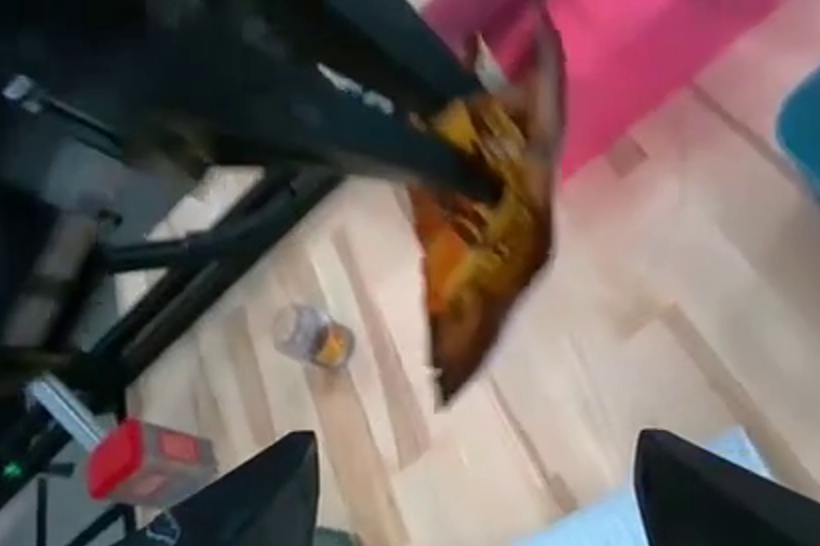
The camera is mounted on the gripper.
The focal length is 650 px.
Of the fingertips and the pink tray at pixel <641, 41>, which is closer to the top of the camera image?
The pink tray at pixel <641, 41>

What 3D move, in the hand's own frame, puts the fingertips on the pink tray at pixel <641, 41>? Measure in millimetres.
Right 111 millimetres / up 95 millimetres / forward 321 millimetres

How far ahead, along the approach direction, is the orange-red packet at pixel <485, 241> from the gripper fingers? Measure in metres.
0.046 metres

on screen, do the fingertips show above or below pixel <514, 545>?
Above

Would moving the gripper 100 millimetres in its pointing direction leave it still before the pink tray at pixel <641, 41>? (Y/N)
Y

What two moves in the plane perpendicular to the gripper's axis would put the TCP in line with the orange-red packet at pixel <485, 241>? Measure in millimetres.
Right 1 millimetre, up 29 millimetres

